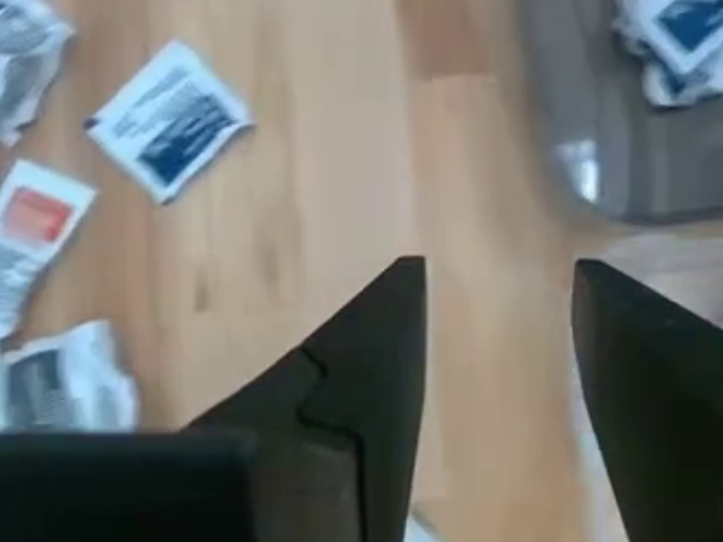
To center the gripper on the blue-printed packet located at column 173, row 116, go left or right?
left
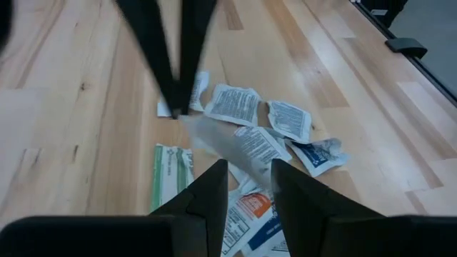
To center the gripper on the blue-printed packet located at column 321, row 156, go left or right?
right
